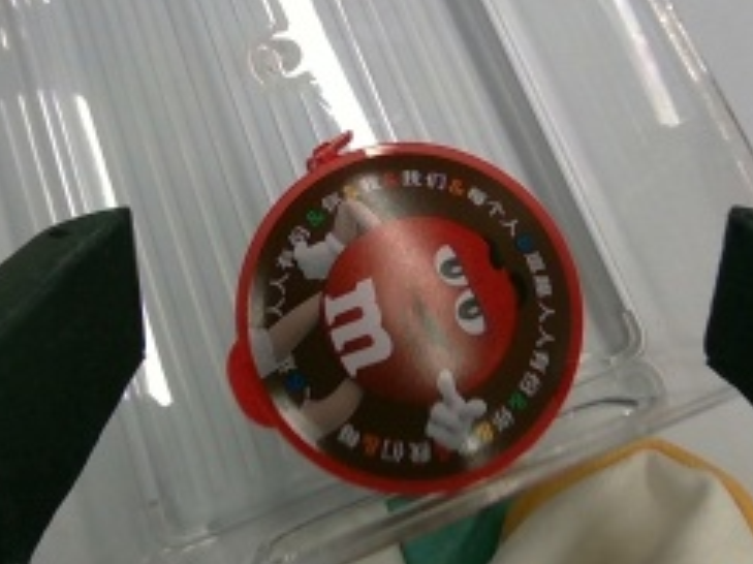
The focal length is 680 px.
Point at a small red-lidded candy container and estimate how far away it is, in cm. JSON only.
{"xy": [404, 361], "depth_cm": 11.9}
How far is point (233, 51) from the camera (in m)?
0.22
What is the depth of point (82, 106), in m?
0.21
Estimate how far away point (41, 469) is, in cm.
6.9
